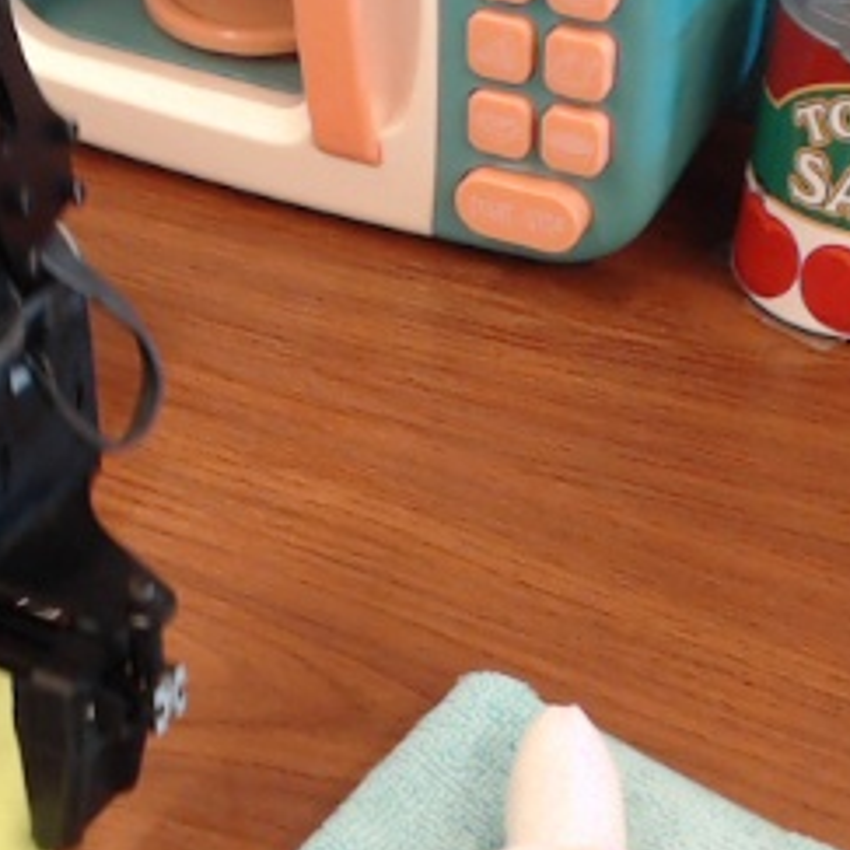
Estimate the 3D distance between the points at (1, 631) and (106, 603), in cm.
3.2
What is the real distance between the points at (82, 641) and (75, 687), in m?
0.009
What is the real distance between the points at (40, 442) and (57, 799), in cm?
7.0
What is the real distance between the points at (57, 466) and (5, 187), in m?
0.069
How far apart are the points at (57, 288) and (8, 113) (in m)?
0.041
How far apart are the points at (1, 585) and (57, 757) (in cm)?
3.6
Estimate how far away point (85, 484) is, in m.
0.409
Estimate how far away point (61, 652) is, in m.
0.394
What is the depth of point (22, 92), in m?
0.349
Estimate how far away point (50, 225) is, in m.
0.372
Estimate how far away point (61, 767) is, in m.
0.406
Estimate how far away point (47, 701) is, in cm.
39.5
